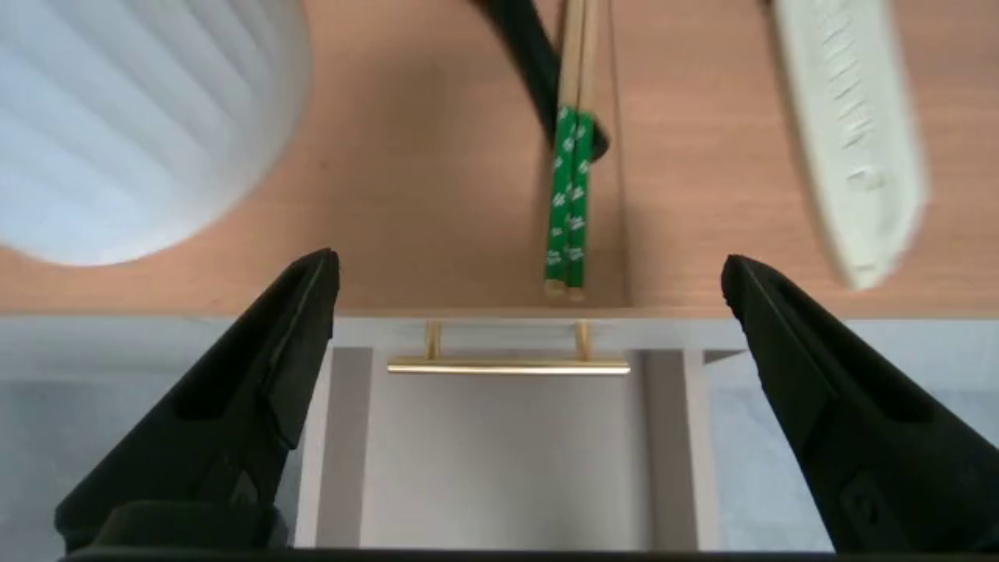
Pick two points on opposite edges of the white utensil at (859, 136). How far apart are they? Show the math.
Actual size ≈ 5.2 cm
Opposite edges: (801, 149), (914, 125)
Apparent size = sqrt((914 - 801)^2 + (149 - 125)^2) = 116 px
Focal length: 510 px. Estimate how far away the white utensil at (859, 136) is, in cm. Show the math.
Distance = focal length * actual size / apparent size = 510 * 5.2 / 116 = 22.9 cm
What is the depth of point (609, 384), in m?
0.596
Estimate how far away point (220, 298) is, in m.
0.218
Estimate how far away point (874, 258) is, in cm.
21.6
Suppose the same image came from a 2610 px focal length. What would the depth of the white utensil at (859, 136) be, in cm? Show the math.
Distance = focal length * actual size / apparent size = 2610 * 5.2 / 116 = 117.0 cm
